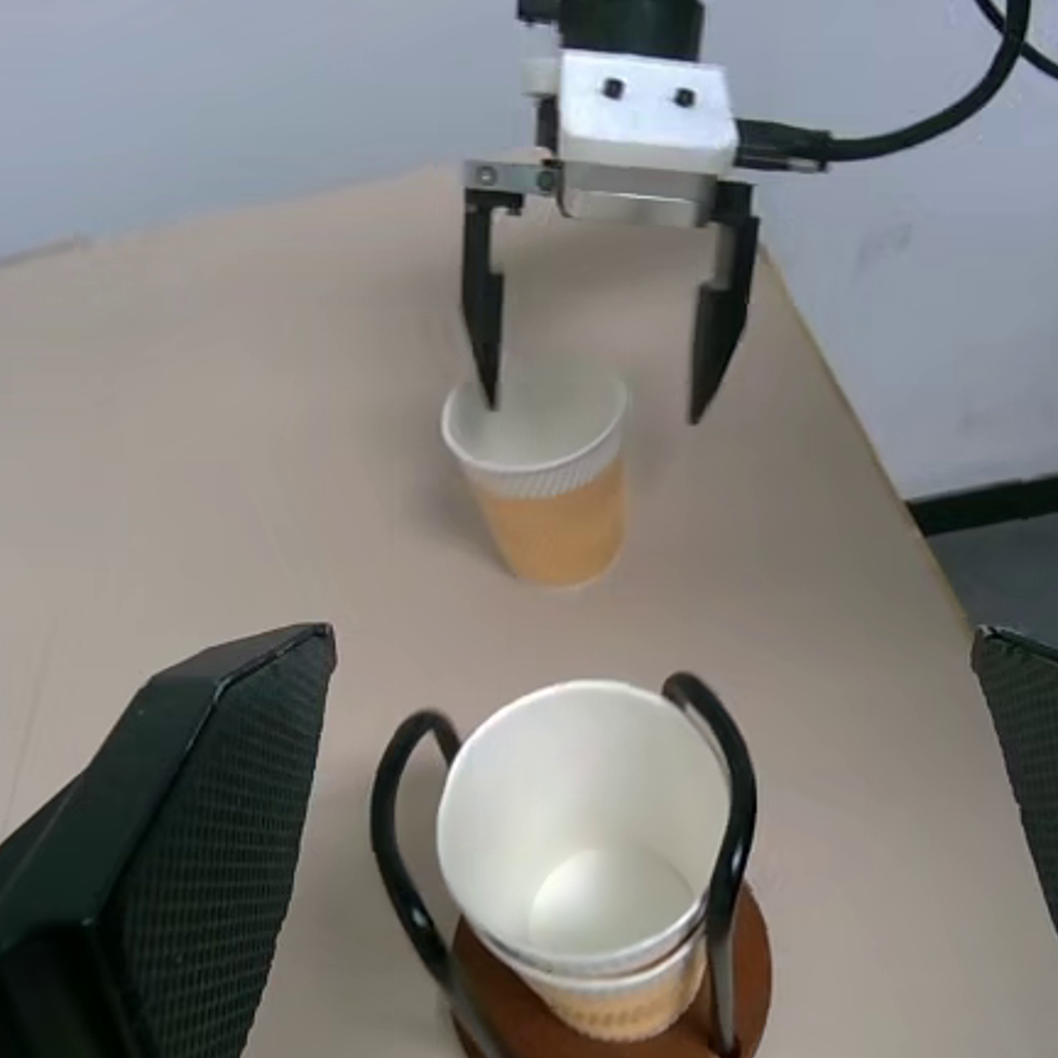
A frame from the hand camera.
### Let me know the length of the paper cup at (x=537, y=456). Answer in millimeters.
91 mm.

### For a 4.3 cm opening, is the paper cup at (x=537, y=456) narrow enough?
No.

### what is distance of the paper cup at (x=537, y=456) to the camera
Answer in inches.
15.0 in.

